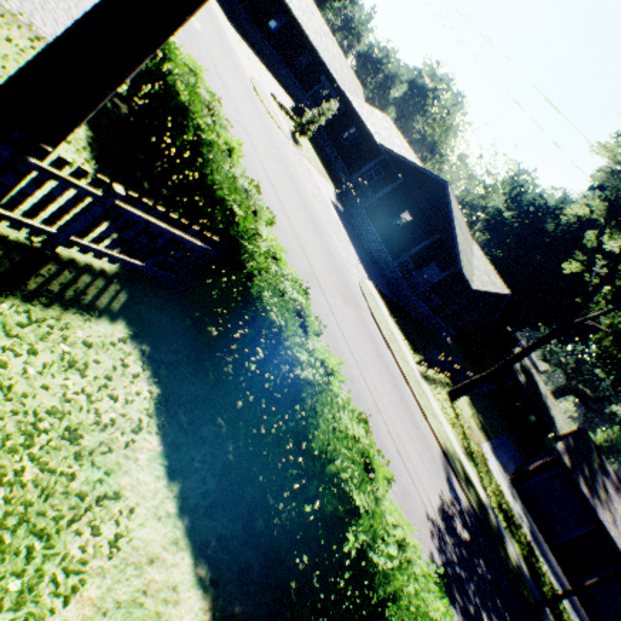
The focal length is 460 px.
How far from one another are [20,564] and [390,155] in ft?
103

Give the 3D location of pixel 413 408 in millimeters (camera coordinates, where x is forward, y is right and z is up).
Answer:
(17726, 4055, -3731)

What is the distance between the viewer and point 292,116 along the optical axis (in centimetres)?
3303

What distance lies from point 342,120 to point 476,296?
19.7 metres

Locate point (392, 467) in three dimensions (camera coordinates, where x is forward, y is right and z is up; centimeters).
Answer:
(1222, 220, -412)

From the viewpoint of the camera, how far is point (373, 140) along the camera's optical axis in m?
38.0

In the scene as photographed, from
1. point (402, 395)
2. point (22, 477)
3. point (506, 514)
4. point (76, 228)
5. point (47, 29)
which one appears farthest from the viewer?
point (506, 514)

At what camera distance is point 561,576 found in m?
25.6

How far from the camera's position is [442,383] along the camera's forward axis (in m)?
26.4

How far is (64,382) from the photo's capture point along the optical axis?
519 centimetres

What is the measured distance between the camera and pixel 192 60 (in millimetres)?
10257

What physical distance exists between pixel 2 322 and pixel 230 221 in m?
3.64

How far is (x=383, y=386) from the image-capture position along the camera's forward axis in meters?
15.7

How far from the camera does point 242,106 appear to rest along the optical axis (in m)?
21.2

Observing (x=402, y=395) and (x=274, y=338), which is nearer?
(x=274, y=338)

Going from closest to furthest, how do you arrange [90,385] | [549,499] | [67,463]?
[67,463] → [90,385] → [549,499]

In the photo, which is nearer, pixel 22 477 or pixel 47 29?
pixel 22 477

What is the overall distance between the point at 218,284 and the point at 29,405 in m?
3.21

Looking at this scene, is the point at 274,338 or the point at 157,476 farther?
the point at 274,338

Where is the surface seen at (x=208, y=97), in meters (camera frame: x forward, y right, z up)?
(9.79, -2.19, 4.65)

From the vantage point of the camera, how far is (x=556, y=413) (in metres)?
57.2

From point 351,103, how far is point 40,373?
3882 centimetres

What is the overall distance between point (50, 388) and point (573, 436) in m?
31.9
